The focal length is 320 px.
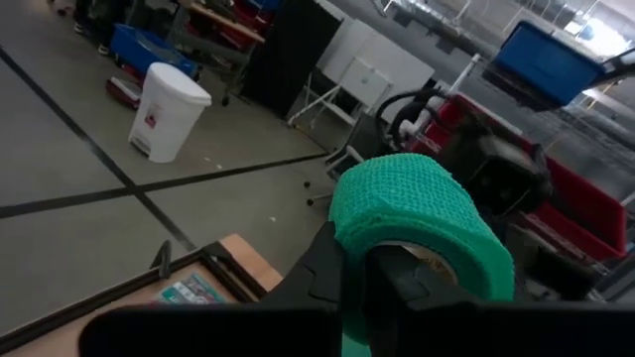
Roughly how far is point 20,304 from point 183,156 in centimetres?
161.0

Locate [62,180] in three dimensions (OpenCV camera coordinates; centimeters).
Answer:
(-140.3, -0.2, 173.2)

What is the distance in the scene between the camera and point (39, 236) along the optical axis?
4.633 feet

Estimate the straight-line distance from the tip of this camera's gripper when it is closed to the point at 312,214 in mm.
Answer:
3025

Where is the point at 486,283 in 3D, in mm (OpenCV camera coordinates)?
(46, 28, 88)

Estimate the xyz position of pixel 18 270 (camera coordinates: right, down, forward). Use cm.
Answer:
(-119.1, 35.2, 125.8)

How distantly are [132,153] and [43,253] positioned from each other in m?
1.063

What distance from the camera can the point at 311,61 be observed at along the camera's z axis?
4.663 meters

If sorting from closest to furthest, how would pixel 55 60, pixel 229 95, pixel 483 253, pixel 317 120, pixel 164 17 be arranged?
pixel 483 253, pixel 55 60, pixel 164 17, pixel 229 95, pixel 317 120

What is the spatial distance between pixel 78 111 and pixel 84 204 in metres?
1.020

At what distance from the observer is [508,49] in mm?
1522

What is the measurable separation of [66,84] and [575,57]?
3320 millimetres

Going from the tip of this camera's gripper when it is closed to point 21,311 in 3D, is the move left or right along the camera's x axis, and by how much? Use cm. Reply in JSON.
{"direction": "left", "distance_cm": 108.8}

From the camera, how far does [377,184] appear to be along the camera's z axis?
0.102 meters

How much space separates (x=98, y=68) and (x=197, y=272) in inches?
124.34

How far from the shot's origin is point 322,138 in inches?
206.41

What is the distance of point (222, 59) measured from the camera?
4.050m

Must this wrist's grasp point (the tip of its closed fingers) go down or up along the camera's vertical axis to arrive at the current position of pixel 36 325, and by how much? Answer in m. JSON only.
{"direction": "down", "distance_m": 0.205}

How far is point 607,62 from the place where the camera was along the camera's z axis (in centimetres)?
221.6

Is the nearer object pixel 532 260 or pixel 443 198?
pixel 443 198

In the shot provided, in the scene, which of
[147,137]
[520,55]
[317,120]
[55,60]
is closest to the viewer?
[520,55]

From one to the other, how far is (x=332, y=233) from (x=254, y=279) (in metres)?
0.800

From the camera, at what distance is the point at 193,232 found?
6.556ft

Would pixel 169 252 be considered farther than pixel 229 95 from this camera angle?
No

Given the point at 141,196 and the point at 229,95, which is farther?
the point at 229,95

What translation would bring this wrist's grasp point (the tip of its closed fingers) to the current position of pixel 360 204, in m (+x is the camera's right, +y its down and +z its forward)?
(0.002, -0.012, -0.016)

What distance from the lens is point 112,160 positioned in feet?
6.898
